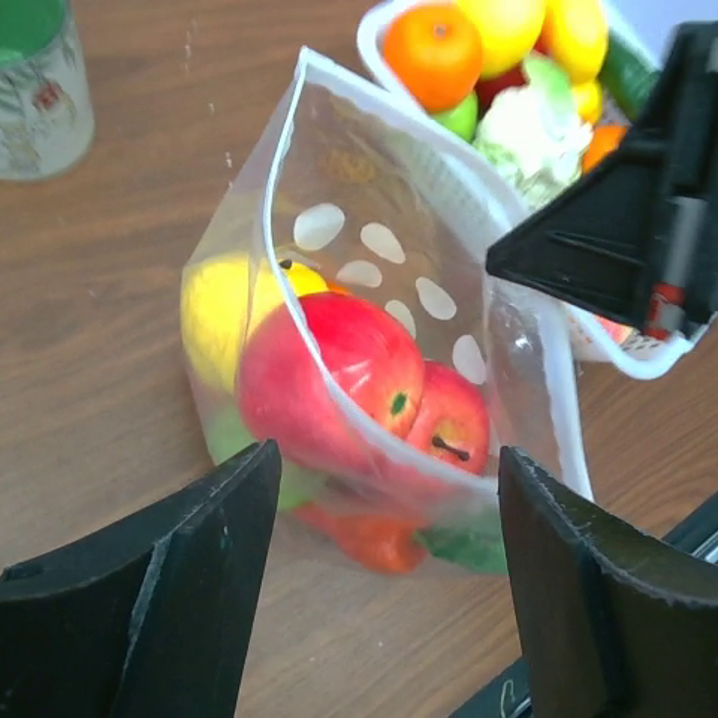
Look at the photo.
Operator: In image terms, which way, right or left, should the gripper shift to go from the red pepper seen at <382, 545> over to the yellow fruit seen at <216, 328>?
Robot: Left.
Operator: After a horizontal flip (left swapped with right), which half of the image would the yellow fruit seen at <216, 328> be in, right or left?
Robot: Right.
Operator: Starting a slow upward pan at the bottom of the picture, which would a viewer see before the other: the red pepper seen at <382, 545> or the yellow fruit seen at <216, 328>?
Robot: The red pepper.
